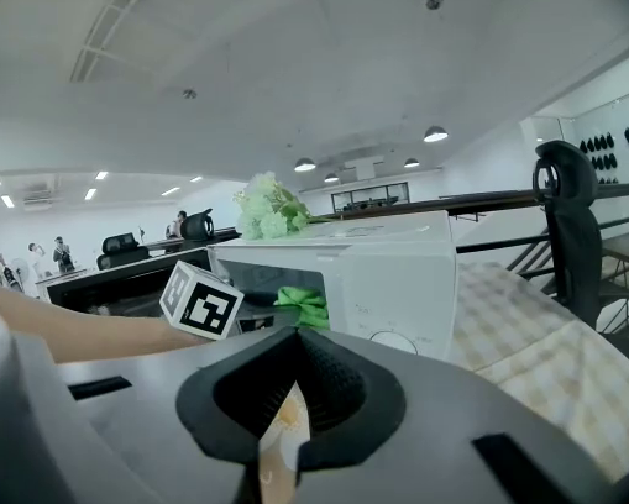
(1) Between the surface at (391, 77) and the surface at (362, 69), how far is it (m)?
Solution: ~0.599 meters
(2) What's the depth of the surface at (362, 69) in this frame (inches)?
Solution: 91.8 inches.
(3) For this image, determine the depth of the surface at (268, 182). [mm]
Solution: Roughly 301 millimeters from the viewpoint.
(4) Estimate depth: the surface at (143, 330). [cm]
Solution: I'd estimate 17.0 centimeters.
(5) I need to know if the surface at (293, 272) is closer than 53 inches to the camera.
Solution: Yes
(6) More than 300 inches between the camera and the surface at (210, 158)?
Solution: No
